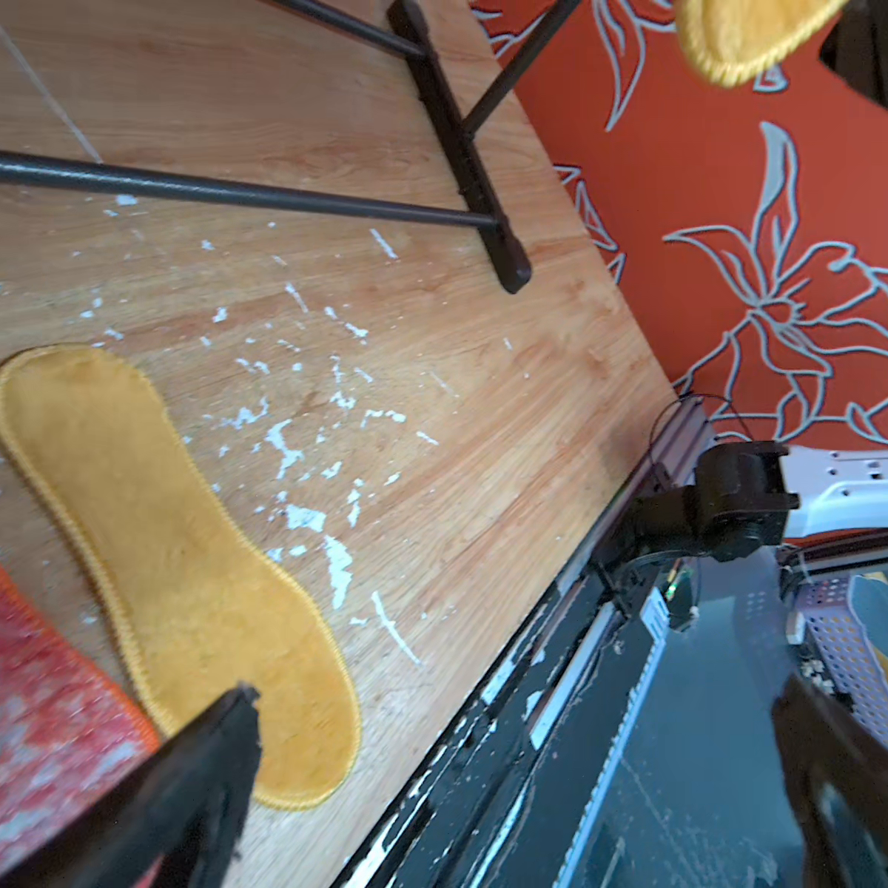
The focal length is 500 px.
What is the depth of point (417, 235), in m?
0.44
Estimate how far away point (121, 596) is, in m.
0.22
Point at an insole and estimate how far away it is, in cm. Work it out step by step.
Location: (213, 615)
Opposite edges: (9, 360), (331, 791)
Span in pixels = √((331 − 9)² + (791 − 360)²) = 538 px
True span ≈ 23.6 cm
Depth = focal length × true span ÷ span in pixels = 500 × 23.6 ÷ 538 = 21.9 cm
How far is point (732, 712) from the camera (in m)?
0.53
